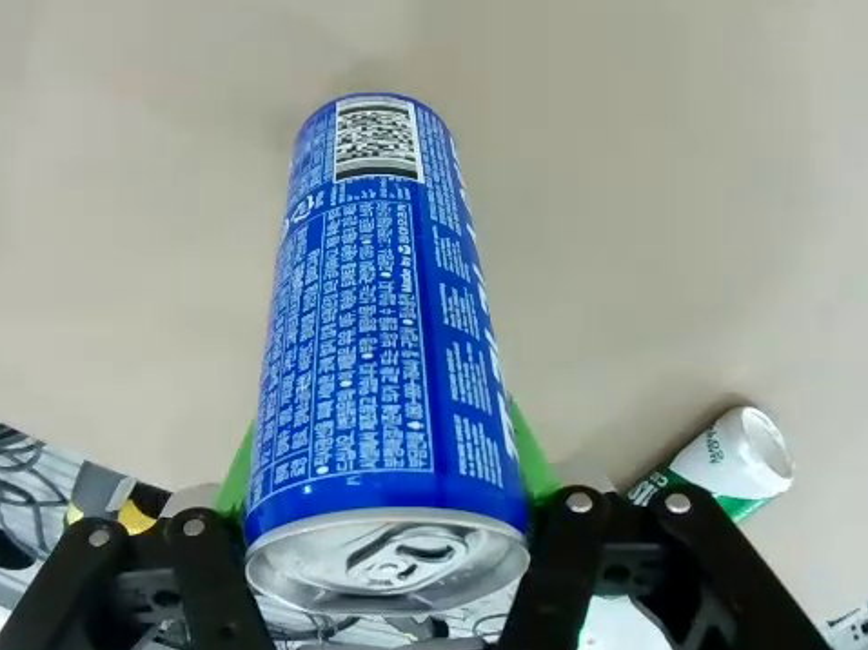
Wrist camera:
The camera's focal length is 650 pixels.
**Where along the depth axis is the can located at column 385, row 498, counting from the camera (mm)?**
113 millimeters

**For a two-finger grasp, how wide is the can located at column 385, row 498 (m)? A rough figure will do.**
0.06 meters

